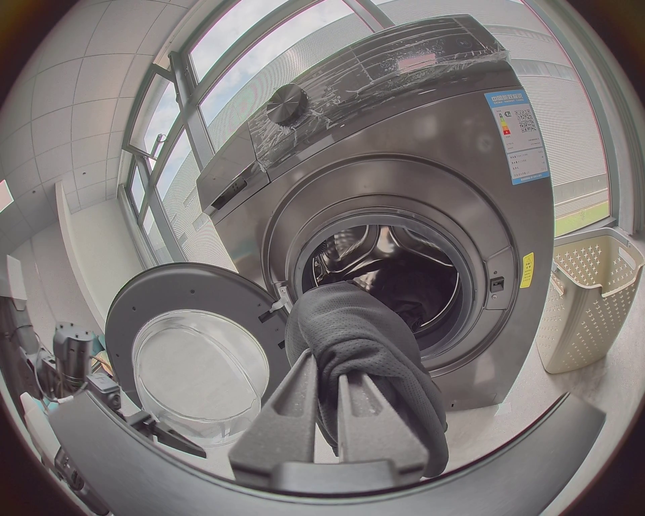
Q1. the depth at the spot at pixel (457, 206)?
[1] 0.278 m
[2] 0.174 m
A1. 2

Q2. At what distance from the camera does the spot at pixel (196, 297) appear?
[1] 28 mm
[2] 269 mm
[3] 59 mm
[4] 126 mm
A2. 2

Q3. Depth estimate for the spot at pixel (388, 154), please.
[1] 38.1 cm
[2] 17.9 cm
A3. 2

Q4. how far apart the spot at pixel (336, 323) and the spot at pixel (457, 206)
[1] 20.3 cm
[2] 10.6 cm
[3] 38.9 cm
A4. 1

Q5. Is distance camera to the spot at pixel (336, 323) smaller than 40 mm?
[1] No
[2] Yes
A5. 1

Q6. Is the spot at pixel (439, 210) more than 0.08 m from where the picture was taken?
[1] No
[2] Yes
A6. 2

